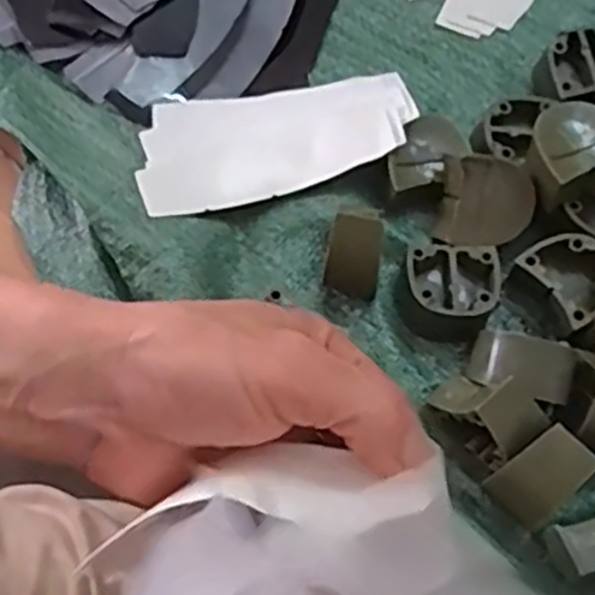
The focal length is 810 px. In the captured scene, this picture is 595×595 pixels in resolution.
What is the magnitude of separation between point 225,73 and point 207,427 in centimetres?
25.0

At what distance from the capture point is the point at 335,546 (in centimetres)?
24.3

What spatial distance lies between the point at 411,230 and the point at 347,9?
0.490 feet

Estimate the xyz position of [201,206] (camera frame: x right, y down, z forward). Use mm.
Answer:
(-49, -46, 408)

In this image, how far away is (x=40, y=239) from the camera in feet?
1.308

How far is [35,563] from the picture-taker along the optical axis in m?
0.416

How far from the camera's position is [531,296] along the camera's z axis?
417 mm

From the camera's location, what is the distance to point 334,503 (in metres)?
0.249

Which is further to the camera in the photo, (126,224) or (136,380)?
(126,224)

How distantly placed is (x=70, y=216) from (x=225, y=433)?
18.9 cm

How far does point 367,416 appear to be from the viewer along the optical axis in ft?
0.841

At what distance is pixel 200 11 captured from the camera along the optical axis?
445mm

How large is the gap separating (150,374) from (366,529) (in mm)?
82

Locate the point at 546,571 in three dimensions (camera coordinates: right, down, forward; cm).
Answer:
(10.8, 12.1, 36.0)

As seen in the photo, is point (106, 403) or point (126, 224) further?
point (126, 224)

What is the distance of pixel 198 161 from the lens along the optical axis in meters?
0.415

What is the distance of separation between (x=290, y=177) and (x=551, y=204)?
0.129 m

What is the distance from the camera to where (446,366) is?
0.401m

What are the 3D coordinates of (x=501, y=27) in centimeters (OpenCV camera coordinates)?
(11.7, -15.5, 48.3)
